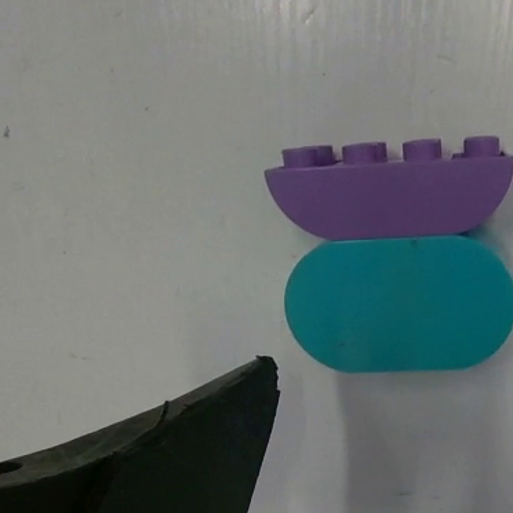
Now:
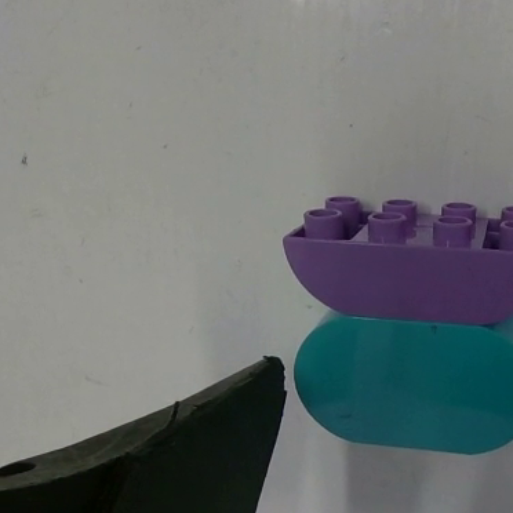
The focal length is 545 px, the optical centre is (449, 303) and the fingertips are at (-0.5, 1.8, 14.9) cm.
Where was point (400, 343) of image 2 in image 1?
[384, 261]
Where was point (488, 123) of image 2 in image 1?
[447, 61]
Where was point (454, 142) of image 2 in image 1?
[417, 82]
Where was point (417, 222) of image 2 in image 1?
[387, 156]
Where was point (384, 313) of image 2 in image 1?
[366, 233]
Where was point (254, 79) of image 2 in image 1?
[230, 35]
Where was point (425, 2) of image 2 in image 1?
out of view
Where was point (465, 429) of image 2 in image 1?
[454, 341]
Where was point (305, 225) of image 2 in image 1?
[284, 164]
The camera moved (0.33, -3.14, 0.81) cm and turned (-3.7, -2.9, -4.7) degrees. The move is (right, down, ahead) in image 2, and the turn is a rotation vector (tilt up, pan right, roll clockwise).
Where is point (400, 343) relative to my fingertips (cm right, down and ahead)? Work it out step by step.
Same point in image 1: (384, 261)
Lens distortion: small
With the camera's turn undone = (384, 261) rotated by (3.7, 2.9, 4.7) degrees = (417, 222)
Shift in y = 222 - 343 = -121 px
Pixels from centre = 222 - 303 = -81 px
Depth = (focal length * move down - pixels from centre * move ahead) / shift = (545 * (-3.14) - (-81) * 0.81) / (-121) = (-1711.3 - (-65.61)) / (-121) = -1645.69 / (-121) = 13.6 cm
Right of the camera = (x - centre x) * depth / focal length = (400 - 449) * 13.6 / 545 = -1.2 cm
Down from the camera = (y - centre y) * depth / focal length = (343 - 303) * 13.6 / 545 = 1.0 cm
Offset = (right, down, depth) - fingertips = (-1.2, 1.0, 13.6) - (-0.5, 1.8, 14.9) = (-0.7, -0.8, -1.3) cm
Between the fingers? maybe
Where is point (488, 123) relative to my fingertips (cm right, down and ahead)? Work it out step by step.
Same point in image 1: (447, 61)
Lens distortion: small
With the camera's turn undone = (447, 61) rotated by (3.7, 2.9, 4.7) degrees = (497, 19)
Shift in y = 19 - 123 = -104 px
Pixels from centre = 19 - 303 = -284 px
Depth = (focal length * move down - pixels from centre * move ahead) / shift = (545 * (-3.14) - (-284) * 0.81) / (-104) = (-1711.3 - (-230.04)) / (-104) = -1481.26 / (-104) = 14.2 cm
Right of the camera = (x - centre x) * depth / focal length = (488 - 449) * 14.2 / 545 = 1.0 cm
Down from the camera = (y - centre y) * depth / focal length = (123 - 303) * 14.2 / 545 = -4.7 cm
Offset = (right, down, depth) - fingertips = (1.0, -4.7, 14.2) - (-0.5, 1.8, 14.9) = (1.5, -6.5, -0.7) cm
Between the fingers? no
